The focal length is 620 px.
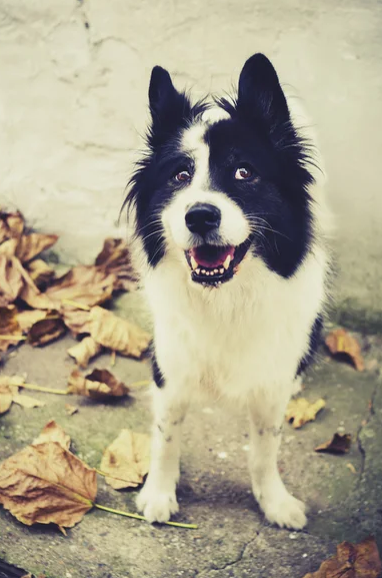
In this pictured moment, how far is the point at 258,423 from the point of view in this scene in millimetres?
2439

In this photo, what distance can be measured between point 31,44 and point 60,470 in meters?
2.32

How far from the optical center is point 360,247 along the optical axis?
3374 mm

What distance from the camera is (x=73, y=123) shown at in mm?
3520

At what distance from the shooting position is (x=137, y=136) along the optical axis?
3502 mm

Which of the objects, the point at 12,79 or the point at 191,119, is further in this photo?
the point at 12,79

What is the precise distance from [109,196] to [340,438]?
1.88m

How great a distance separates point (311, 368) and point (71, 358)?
1.26 m

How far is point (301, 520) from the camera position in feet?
7.93

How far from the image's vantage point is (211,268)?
198 cm

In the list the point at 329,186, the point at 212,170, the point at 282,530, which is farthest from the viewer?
the point at 329,186

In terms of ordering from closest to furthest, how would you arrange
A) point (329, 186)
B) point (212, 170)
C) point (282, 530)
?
point (212, 170)
point (282, 530)
point (329, 186)

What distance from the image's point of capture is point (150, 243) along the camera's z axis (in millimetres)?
2213

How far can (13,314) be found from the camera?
10.7 ft

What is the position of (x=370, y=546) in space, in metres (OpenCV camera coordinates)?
(0.61, 0.87, 2.11)

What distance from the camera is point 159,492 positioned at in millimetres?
2463

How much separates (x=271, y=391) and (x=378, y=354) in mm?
1309

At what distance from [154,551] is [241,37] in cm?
245

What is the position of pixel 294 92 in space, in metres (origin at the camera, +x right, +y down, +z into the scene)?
(0.53, -1.00, 3.17)

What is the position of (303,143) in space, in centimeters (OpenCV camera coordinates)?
(39, -50, 214)

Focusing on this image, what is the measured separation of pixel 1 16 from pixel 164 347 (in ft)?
7.17

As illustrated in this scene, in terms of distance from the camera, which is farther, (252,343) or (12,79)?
(12,79)
